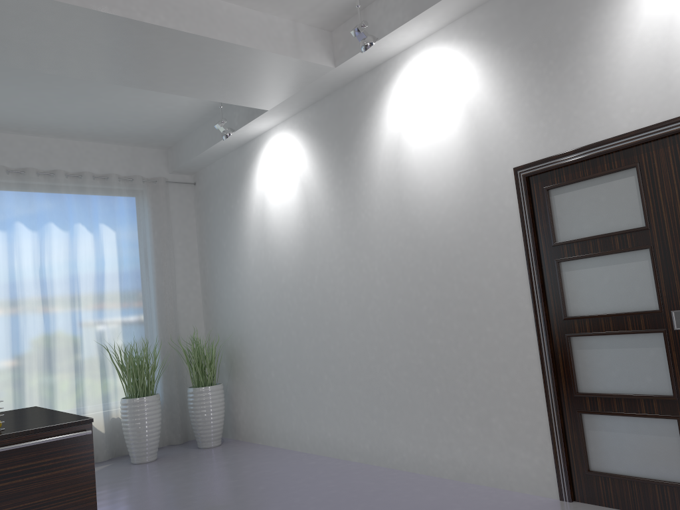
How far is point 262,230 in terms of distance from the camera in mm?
6130

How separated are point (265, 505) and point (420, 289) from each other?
6.17ft

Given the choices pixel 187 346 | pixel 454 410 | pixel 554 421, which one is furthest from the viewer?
pixel 187 346

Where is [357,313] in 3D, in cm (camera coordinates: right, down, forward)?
(15, 50, 498)

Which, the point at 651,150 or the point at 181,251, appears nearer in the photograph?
the point at 651,150

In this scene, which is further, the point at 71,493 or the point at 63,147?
the point at 63,147

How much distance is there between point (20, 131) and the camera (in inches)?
241

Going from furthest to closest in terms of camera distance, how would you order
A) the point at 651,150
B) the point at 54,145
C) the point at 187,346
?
the point at 187,346 > the point at 54,145 > the point at 651,150

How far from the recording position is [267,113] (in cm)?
553

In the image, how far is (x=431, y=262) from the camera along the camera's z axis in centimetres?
433

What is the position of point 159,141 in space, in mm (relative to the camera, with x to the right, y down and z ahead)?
(-2124, -1329, 6912)

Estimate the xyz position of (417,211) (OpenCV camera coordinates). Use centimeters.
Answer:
(58, -33, 443)

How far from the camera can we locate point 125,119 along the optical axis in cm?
610

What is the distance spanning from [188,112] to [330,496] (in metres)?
4.03

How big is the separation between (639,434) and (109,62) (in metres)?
4.16

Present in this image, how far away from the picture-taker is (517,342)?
3771 millimetres

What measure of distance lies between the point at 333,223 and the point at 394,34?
170 centimetres

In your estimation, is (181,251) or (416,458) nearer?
(416,458)

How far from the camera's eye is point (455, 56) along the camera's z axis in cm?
413

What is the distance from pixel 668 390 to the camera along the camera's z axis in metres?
3.10

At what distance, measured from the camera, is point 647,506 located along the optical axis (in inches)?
125

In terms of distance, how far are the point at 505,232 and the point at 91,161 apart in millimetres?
4884

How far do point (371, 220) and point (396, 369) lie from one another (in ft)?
3.99
